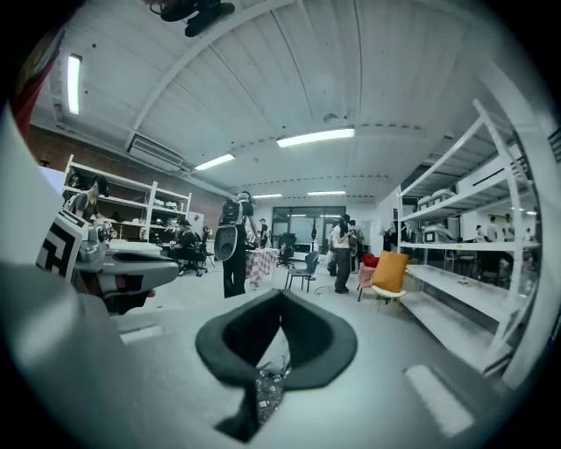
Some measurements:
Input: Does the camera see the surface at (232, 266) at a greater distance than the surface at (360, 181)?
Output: No
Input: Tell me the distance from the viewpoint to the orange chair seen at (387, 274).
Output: ~132cm
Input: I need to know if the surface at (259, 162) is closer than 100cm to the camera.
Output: No
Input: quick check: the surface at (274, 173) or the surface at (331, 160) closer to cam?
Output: The surface at (331, 160)
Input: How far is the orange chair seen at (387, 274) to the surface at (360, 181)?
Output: ~329cm
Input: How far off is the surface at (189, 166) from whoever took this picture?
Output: ~327cm
